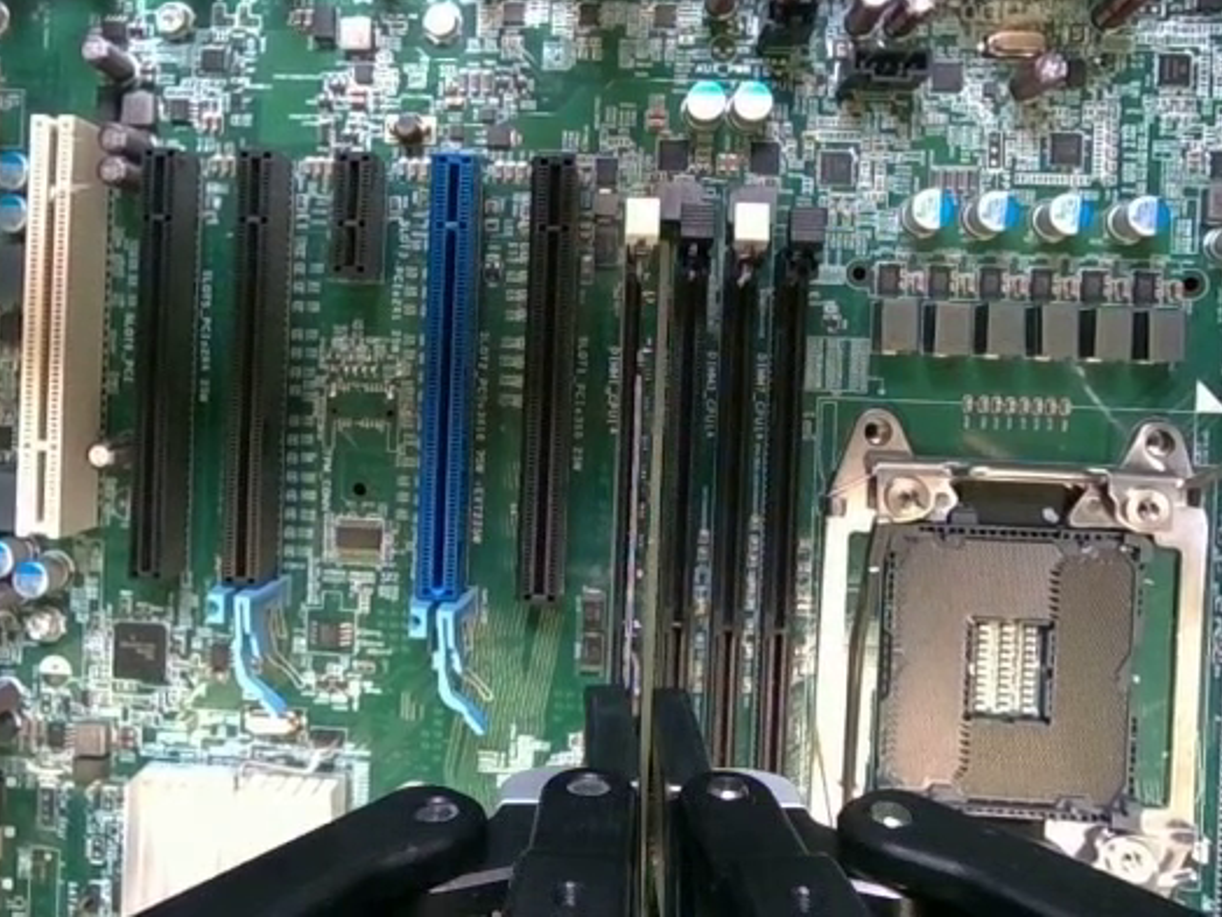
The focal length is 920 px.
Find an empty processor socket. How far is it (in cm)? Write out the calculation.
Position in the image: (1010, 661)
Opposite edges: (882, 666), (1122, 675)
Span in pixels = √((1122 - 882)² + (675 - 666)²) = 240 px
True span ≈ 4.8 cm
Depth = focal length × true span / span in pixels = 920 × 4.8 / 240 = 18.4 cm
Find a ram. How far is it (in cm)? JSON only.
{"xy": [637, 498], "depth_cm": 19.1}
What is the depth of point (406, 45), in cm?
19.5
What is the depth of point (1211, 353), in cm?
18.4
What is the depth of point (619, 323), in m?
0.19
